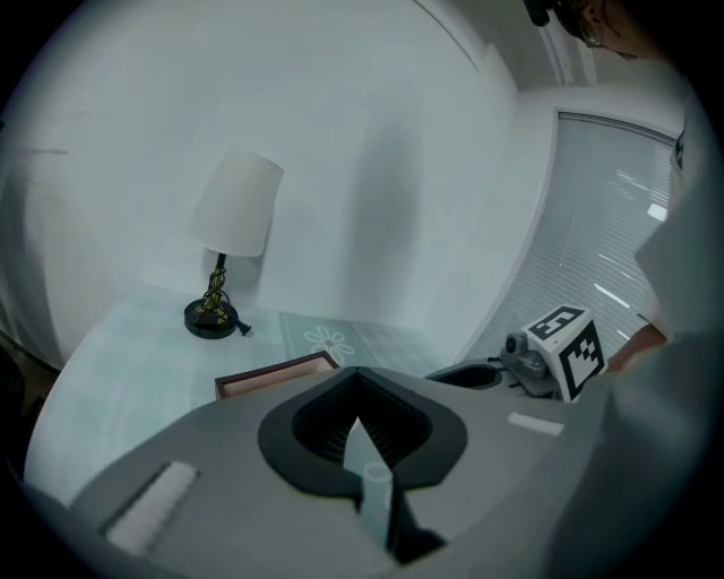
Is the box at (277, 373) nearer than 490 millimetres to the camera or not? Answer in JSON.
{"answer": true}
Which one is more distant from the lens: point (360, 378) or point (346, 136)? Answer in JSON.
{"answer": "point (346, 136)"}
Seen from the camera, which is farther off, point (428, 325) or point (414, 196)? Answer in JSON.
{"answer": "point (428, 325)"}
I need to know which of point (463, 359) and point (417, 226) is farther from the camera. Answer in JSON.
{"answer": "point (463, 359)"}
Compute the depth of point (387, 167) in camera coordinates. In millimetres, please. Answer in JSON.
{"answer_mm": 476}
